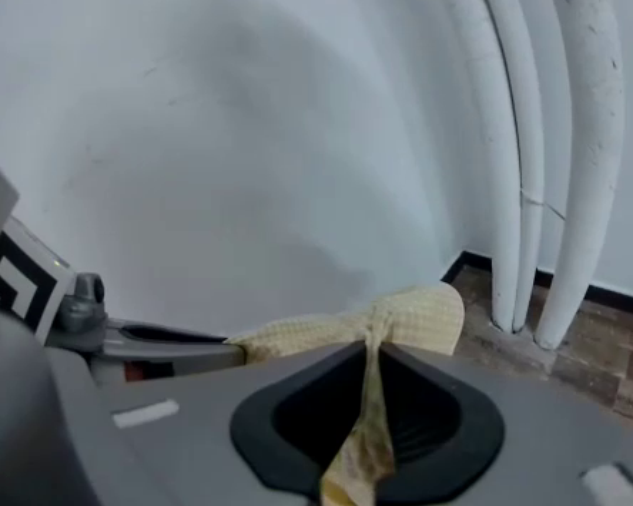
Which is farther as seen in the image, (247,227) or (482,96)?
(247,227)

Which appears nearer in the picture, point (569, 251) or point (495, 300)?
point (569, 251)

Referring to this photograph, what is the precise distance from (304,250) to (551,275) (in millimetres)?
810

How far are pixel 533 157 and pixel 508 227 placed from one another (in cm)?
16.3

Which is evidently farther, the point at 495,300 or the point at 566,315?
the point at 495,300

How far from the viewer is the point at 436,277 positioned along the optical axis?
0.729 m

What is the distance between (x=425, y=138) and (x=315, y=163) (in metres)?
0.383

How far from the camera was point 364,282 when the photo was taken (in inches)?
23.09

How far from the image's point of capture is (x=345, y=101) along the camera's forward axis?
43.3cm

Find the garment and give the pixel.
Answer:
(408, 319)

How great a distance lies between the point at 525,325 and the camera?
468 millimetres

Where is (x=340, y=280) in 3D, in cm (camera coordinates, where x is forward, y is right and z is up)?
(55.1, 5.9, -7.0)

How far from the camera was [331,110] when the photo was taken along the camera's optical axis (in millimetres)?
427

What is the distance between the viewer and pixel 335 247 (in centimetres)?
52.2

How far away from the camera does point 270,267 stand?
0.469 m

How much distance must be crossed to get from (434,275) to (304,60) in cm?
78.2

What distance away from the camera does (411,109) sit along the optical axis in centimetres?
50.3

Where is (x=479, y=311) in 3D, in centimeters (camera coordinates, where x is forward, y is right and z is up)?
(61.4, 57.2, -22.8)
